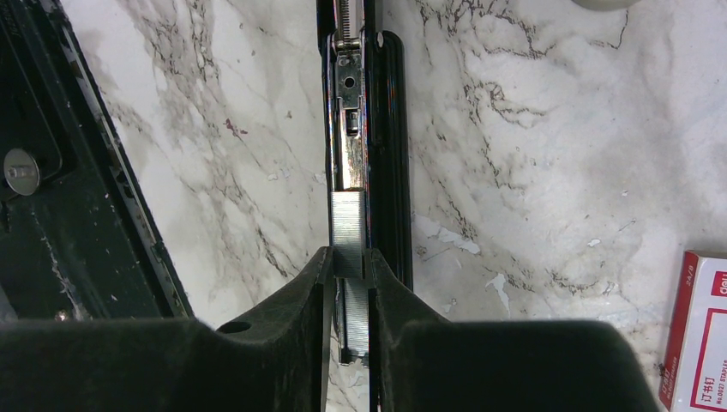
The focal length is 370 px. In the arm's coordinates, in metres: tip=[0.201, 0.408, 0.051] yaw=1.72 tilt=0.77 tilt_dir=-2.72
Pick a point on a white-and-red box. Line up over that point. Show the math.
White-and-red box: at (693, 390)
Going straight down, the gripper lands at: (355, 253)
Error right in the image: about 0.134 m
Error up in the image: about -0.056 m
Image right, in the arm's axes = (cos(yaw), sin(yaw)) = (cos(1.72), sin(1.72)) = (-0.149, 0.989)
Image up, in the arm's axes = (-sin(yaw), cos(yaw)) = (-0.989, -0.149)
Move = error right * image right + error up * image up = 0.134 * (-0.149, 0.989) + (-0.056) * (-0.989, -0.149) = (0.035, 0.141) m
Target = tip + move = (0.201, 0.408) + (0.035, 0.141) = (0.236, 0.549) m
Distance to move = sqrt(0.035^2 + 0.141^2) = 0.145 m
Lined up before the move (within 0.02 m)? 0.145 >= 0.02, so no
